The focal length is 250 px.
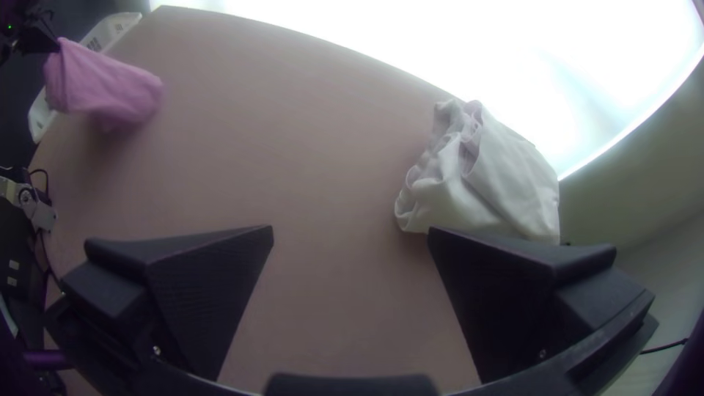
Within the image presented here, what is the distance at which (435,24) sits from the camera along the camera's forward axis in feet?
1.708

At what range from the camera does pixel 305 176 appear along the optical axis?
0.367 m

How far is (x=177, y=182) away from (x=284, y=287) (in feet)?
0.748

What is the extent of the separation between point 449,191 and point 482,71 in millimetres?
460

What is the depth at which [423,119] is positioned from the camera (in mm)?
454

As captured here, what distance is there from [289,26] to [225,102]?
0.269 m

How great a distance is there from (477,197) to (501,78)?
0.427 meters

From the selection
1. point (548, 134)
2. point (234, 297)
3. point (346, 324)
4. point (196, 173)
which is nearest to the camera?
point (234, 297)

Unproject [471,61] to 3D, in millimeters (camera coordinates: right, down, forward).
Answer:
(304, -273, 551)

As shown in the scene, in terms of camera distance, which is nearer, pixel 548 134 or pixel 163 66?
pixel 163 66

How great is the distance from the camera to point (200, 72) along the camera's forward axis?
16.48 inches

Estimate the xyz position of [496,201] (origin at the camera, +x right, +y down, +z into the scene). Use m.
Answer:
(0.198, 0.046, 0.305)

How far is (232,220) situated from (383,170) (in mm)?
239

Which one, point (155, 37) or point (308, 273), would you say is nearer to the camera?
point (308, 273)

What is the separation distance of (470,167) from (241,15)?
25.07 inches

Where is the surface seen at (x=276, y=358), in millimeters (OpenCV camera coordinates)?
(-99, 248, 247)

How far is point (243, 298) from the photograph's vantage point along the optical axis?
7.8 centimetres

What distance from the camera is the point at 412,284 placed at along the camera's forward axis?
12.68 inches

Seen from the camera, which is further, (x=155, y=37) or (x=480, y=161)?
(x=155, y=37)

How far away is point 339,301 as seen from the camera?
29.8 centimetres

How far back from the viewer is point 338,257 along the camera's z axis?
0.324m

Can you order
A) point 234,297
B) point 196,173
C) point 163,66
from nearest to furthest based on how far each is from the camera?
point 234,297 < point 196,173 < point 163,66

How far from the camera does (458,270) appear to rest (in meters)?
0.080
